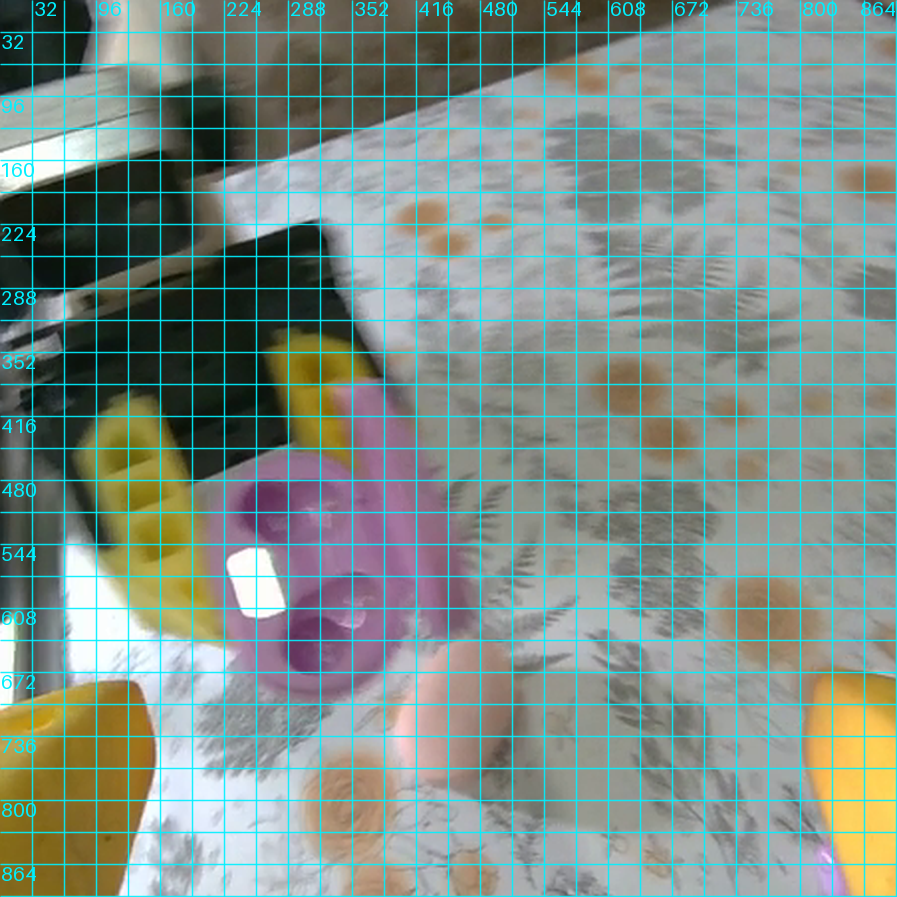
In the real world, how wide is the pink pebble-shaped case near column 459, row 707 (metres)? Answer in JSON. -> {"estimate_m": 0.042}
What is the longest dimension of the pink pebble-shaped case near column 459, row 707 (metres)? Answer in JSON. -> {"estimate_m": 0.060}
